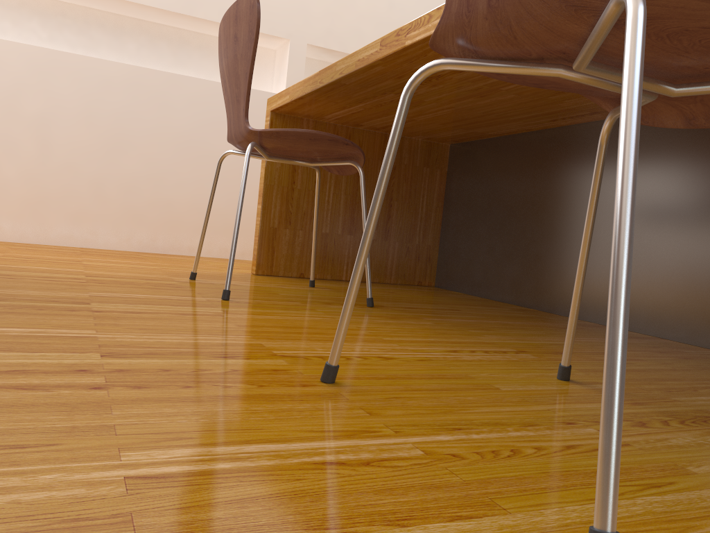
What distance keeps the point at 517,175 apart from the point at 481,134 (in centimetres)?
21

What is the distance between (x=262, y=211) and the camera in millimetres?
2095

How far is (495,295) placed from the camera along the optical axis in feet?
6.78

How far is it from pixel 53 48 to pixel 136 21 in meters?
0.38

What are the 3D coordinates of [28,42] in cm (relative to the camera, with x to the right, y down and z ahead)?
(-140, -96, 264)

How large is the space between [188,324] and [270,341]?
16 cm

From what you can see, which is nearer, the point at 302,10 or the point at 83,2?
the point at 83,2

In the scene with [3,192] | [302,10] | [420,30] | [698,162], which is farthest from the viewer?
[302,10]

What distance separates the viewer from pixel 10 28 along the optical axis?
8.55 feet

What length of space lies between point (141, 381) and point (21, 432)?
0.58 ft

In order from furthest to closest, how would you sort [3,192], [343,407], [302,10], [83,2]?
1. [302,10]
2. [83,2]
3. [3,192]
4. [343,407]

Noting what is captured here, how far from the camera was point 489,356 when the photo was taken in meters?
1.00

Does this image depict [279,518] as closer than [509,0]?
Yes

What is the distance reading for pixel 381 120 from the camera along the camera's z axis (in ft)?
6.68

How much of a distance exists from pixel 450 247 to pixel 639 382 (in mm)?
1442

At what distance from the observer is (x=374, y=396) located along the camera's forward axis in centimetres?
67

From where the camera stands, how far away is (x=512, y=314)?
1673 mm

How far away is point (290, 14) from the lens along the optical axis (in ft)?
9.46

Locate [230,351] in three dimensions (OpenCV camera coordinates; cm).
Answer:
(-17, 11, 83)

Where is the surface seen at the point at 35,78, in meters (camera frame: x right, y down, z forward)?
(-1.29, -0.75, 2.47)

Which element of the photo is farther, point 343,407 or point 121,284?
point 121,284

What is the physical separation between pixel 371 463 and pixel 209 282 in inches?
51.0

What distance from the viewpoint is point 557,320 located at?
165 cm
